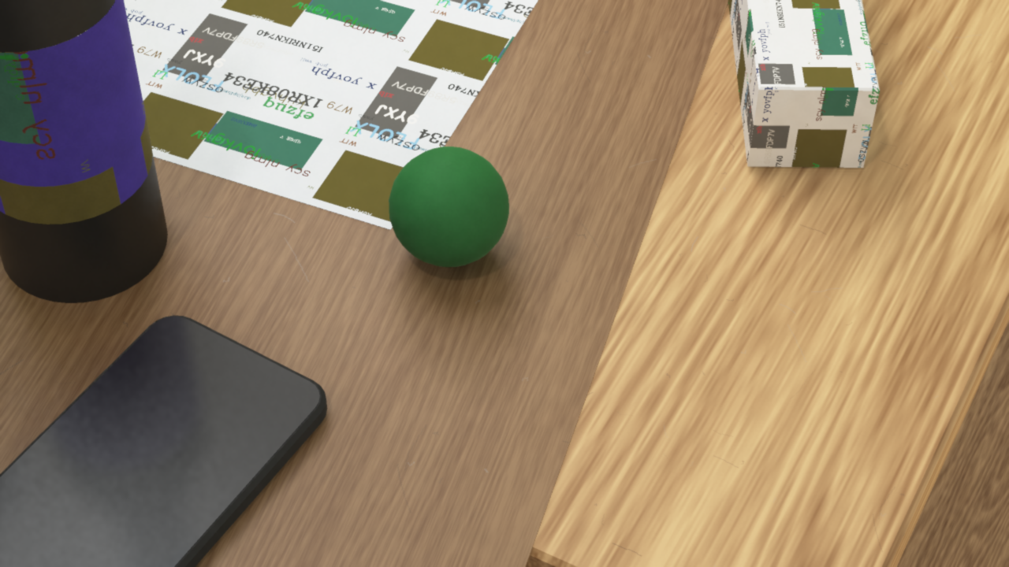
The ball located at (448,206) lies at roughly 61.4 cm from the camera.
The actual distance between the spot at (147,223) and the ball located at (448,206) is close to 10.7 cm.
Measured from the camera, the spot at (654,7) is 74.5 cm away.
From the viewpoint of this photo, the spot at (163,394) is 59.4 cm away.
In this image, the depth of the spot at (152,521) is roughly 55.9 cm.
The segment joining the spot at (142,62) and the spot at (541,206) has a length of 17.9 cm.
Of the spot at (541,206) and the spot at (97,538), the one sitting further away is the spot at (541,206).
